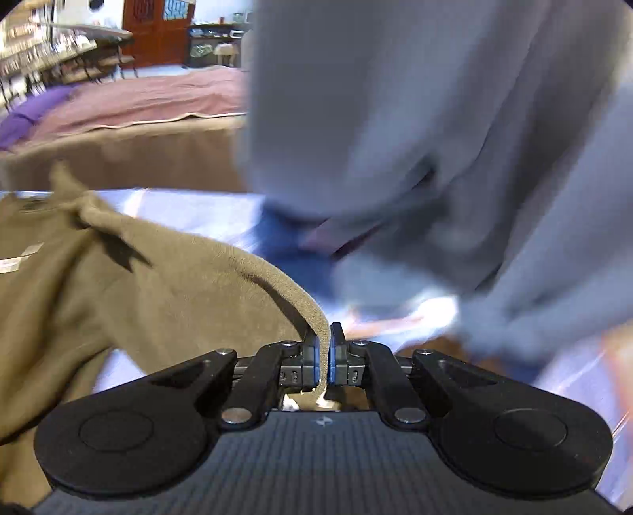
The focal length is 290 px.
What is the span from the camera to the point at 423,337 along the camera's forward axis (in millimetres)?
316

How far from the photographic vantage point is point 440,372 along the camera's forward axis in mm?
74

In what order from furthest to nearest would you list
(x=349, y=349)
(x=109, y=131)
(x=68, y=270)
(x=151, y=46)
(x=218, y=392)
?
(x=151, y=46)
(x=109, y=131)
(x=68, y=270)
(x=349, y=349)
(x=218, y=392)

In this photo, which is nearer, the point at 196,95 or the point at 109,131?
the point at 109,131

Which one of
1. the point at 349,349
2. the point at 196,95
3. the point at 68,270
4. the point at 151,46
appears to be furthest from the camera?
the point at 151,46

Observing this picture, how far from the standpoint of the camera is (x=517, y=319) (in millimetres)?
303

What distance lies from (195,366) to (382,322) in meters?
0.268

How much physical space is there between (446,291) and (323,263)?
0.506 ft

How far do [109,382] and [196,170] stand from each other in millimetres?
675

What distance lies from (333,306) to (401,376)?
0.850 ft

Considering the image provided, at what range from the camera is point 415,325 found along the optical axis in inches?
12.59

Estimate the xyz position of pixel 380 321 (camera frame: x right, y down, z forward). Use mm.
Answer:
(64, 69, 321)

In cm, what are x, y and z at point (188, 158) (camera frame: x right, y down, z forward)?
(-37.8, -28.5, 73.8)

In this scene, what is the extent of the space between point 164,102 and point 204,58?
3.895 m

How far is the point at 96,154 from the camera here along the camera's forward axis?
607 mm

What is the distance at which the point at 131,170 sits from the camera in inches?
26.92

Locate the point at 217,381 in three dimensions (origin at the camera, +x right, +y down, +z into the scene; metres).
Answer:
(-0.029, 0.033, 0.071)

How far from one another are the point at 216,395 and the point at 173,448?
2.7cm

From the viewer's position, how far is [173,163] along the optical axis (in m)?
0.728

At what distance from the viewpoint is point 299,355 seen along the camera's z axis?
4.07 inches

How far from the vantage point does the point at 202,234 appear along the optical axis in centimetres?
35.5

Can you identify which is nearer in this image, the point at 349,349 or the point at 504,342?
the point at 349,349
